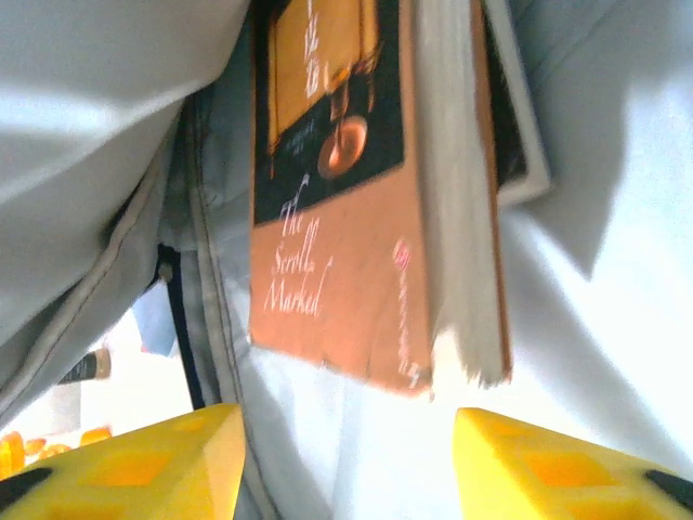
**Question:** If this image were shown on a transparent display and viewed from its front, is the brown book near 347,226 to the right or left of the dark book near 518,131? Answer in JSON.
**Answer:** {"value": "left"}

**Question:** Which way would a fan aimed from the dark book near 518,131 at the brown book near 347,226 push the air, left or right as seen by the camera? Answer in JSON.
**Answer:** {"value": "left"}

